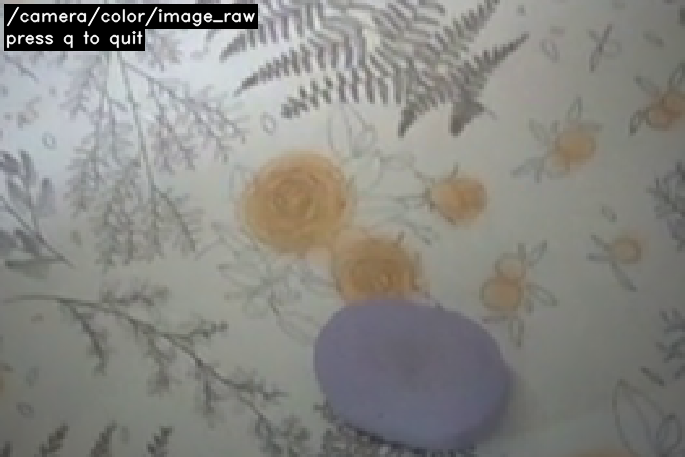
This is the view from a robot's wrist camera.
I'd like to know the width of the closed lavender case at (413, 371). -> 5.9 cm.
